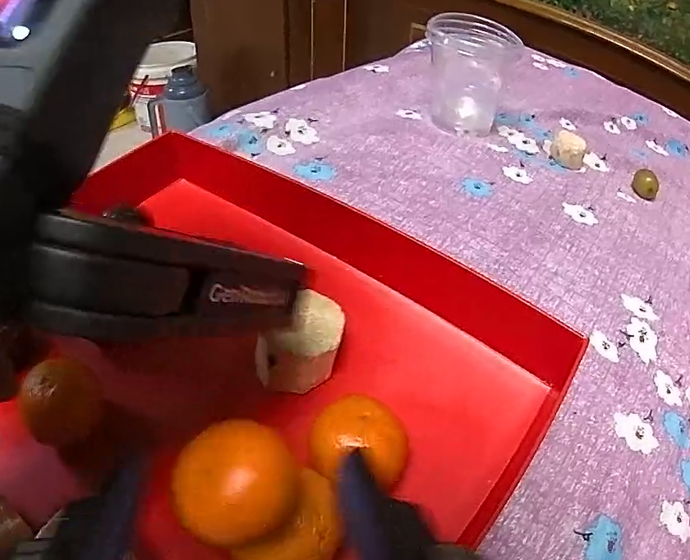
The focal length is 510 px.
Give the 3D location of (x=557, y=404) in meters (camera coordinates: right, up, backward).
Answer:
(0.073, -0.039, -0.156)

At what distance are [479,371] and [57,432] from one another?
163mm

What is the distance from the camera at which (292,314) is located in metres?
0.138

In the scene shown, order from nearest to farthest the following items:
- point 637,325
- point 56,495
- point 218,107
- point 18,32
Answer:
point 18,32 → point 56,495 → point 637,325 → point 218,107

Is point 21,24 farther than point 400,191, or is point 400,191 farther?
point 400,191

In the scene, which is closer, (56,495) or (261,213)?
(56,495)

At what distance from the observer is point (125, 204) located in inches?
9.99

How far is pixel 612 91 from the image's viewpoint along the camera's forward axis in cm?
54.1

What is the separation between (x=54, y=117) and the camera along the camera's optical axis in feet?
0.211

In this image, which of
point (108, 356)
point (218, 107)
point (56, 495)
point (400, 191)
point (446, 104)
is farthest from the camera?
point (218, 107)

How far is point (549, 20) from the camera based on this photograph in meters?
1.068

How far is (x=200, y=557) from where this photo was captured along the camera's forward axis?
0.140 m

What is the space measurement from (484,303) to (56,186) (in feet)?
0.534

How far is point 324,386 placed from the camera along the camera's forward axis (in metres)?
0.191

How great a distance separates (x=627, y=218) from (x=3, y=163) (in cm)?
37.9

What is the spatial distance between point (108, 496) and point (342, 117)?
0.347 m

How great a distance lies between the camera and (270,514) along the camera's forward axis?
11.3cm

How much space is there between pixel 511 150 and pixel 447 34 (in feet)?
0.334

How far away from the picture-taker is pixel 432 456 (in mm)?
174

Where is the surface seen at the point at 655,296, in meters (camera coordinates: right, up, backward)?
(0.199, -0.005, -0.277)

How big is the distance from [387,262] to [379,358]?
0.043 meters

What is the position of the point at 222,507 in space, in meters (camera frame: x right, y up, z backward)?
(-0.028, -0.054, -0.109)
